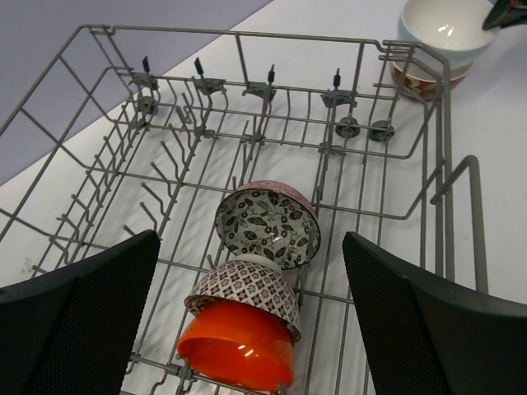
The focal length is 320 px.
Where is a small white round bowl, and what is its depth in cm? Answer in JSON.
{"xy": [447, 25], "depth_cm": 41.8}
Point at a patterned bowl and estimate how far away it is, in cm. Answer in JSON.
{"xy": [268, 220], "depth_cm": 40.0}
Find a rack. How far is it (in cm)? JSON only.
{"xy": [187, 137], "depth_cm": 50.0}
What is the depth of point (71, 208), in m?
0.458
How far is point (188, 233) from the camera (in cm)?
42.6
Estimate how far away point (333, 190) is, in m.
0.443
